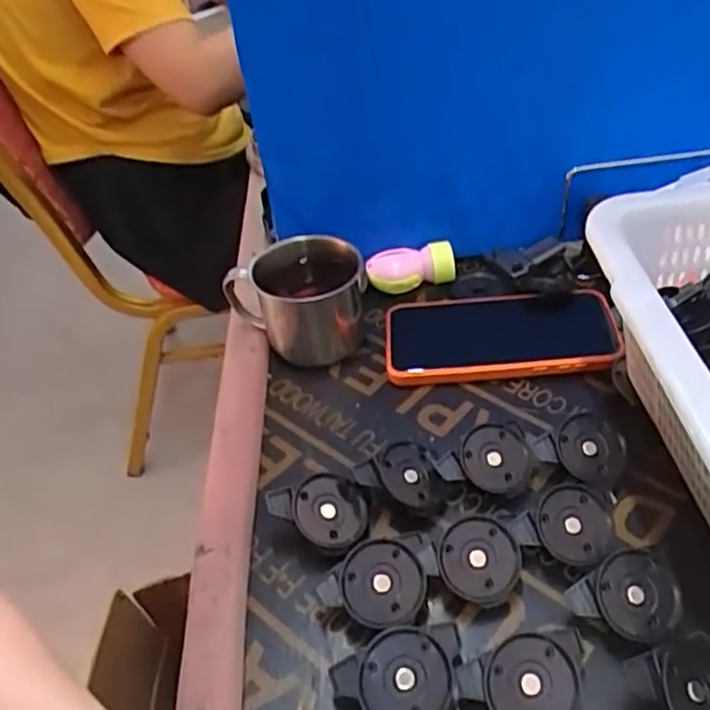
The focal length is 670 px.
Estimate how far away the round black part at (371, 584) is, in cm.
33.9
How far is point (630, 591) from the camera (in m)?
0.323
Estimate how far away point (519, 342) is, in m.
0.473
